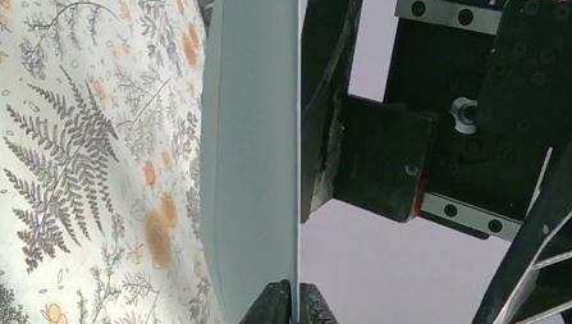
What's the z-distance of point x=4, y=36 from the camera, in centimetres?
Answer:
Roughly 31.5 cm.
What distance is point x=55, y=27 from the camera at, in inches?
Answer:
I'd say 14.7 in.
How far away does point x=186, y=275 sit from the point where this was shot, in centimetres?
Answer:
Somewhere near 47.5 cm.
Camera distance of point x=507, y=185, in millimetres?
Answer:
Somewhere near 232 mm.
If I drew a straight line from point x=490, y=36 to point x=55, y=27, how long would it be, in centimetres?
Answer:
Best guess: 27.7 cm.
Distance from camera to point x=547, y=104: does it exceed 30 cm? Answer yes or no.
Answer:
no
